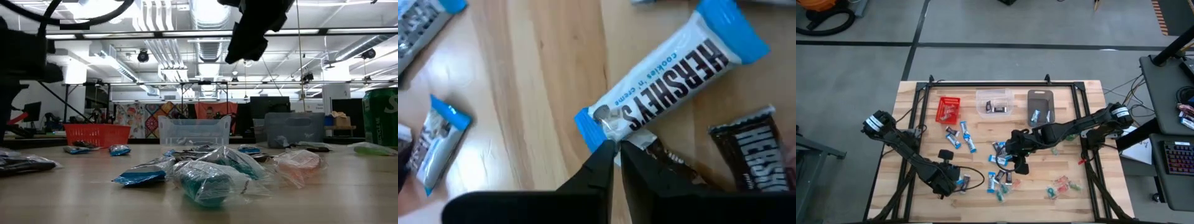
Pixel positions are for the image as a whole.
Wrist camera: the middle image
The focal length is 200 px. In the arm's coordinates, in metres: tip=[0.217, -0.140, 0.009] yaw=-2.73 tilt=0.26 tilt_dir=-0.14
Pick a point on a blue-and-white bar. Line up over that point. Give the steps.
Blue-and-white bar: at (670, 81)
Going straight down, the gripper lands at: (621, 138)
Error right in the picture ≈ 0.025 m
Error up in the picture ≈ 0.036 m
Picture right, in the arm's axes = (cos(yaw), sin(yaw)) = (cos(-2.73), sin(-2.73)) = (-0.916, -0.400)
Picture up, in the arm's axes = (-sin(yaw), cos(yaw)) = (0.400, -0.916)
Move = error right * picture right + error up * picture up = 0.025 * (-0.916, -0.400) + 0.036 * (0.400, -0.916) = (-0.009, -0.043) m
New position = tip + move = (0.217, -0.140) + (-0.009, -0.043) = (0.208, -0.183) m
Length of the move = sqrt((-0.009)^2 + (-0.043)^2) = 0.044 m
Lined up to begin with (within 0.02 m)? 0.044 >= 0.02, so no
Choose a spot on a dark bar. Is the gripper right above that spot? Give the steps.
Dark bar: at (750, 152)
Going straight down, the gripper lands at: (621, 138)
Error right in the picture ≈ 0.067 m
Error up in the picture ≈ 0.000 m
Picture right, in the arm's axes = (cos(yaw), sin(yaw)) = (cos(-2.73), sin(-2.73)) = (-0.916, -0.400)
Picture up, in the arm's axes = (-sin(yaw), cos(yaw)) = (0.400, -0.916)
Move = error right * picture right + error up * picture up = 0.067 * (-0.916, -0.400) + 0.000 * (0.400, -0.916) = (-0.061, -0.027) m
New position = tip + move = (0.217, -0.140) + (-0.061, -0.027) = (0.156, -0.167) m
Length of the move = sqrt((-0.061)^2 + (-0.027)^2) = 0.067 m
Lined up (within 0.02 m)? 0.067 >= 0.02, so no
